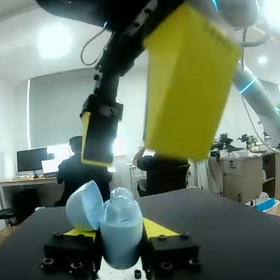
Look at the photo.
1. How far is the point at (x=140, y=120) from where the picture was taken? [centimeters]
Estimated at 277 centimeters.
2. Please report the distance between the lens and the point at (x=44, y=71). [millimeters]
Roughly 2370 millimeters.
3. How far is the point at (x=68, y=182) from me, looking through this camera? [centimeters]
Roughly 152 centimeters from the viewpoint.
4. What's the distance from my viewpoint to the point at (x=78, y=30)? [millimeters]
1656 millimeters or so.
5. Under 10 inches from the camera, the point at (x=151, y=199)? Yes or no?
No.
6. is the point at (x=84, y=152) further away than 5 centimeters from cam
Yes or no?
Yes.
